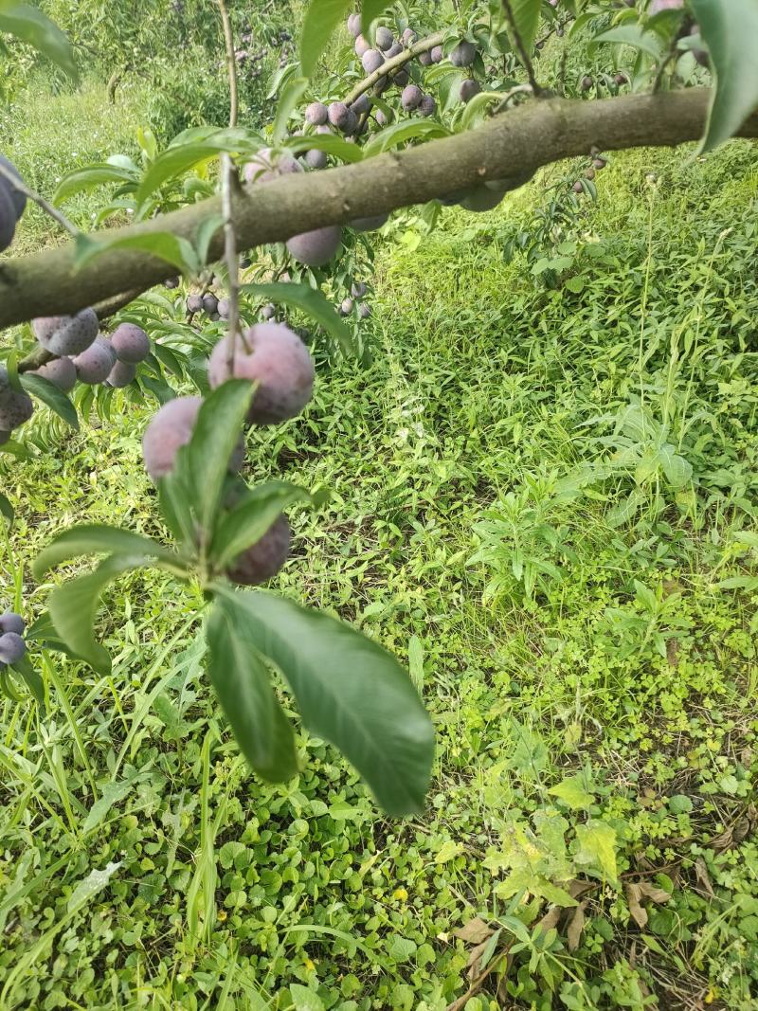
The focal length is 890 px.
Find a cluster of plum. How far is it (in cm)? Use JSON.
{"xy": [268, 407], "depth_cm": 36.1}
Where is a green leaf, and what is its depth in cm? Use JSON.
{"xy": [349, 695], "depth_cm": 29.8}
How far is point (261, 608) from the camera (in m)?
0.316
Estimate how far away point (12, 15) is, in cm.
42.1
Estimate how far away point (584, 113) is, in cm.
42.9
